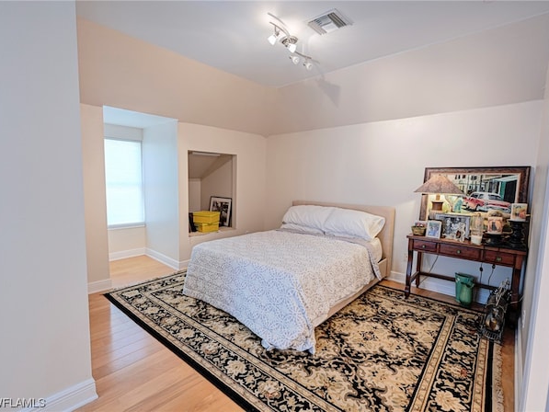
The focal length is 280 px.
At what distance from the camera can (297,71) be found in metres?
3.21

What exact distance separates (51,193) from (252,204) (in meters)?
3.58

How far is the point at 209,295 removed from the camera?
2.84 metres

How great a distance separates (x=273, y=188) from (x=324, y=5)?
319 centimetres

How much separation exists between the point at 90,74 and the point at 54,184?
1813 mm

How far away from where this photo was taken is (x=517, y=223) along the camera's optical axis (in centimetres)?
254

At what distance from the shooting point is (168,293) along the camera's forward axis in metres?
3.16

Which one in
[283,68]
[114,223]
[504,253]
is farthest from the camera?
[114,223]

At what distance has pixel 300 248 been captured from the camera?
2.99 metres

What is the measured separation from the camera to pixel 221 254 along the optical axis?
9.06 ft

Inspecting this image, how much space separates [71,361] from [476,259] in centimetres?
331

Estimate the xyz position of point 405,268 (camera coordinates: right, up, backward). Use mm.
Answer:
(1684, -810, -3601)

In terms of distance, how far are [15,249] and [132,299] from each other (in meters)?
1.86

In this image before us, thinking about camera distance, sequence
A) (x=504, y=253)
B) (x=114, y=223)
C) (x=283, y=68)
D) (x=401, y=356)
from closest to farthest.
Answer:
(x=401, y=356), (x=504, y=253), (x=283, y=68), (x=114, y=223)

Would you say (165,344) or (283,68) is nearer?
(165,344)

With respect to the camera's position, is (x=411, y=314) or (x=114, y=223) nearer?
(x=411, y=314)

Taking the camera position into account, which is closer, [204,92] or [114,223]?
[204,92]

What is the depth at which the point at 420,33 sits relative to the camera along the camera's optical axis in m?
2.35

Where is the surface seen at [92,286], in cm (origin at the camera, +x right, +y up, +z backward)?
(-209, -92, -323)

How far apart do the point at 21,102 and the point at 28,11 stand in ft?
1.42

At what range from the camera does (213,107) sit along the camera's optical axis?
3.79 metres

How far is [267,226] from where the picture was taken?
5.20m

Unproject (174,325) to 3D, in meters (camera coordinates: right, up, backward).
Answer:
(-0.89, -1.06, -2.51)
